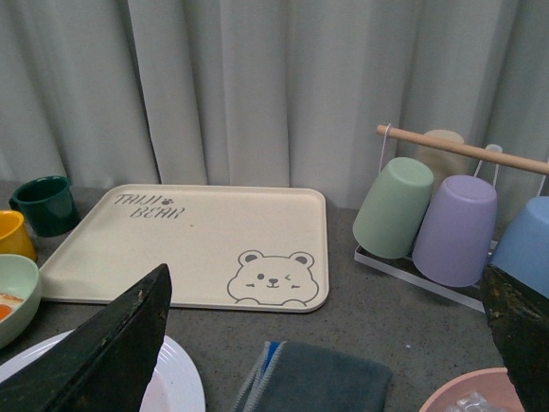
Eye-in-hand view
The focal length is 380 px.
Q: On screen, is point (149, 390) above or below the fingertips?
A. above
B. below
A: B
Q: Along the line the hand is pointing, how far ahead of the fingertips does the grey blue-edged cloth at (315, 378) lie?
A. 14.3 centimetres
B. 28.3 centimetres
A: A
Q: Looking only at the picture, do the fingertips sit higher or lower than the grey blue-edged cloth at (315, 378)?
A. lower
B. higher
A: B
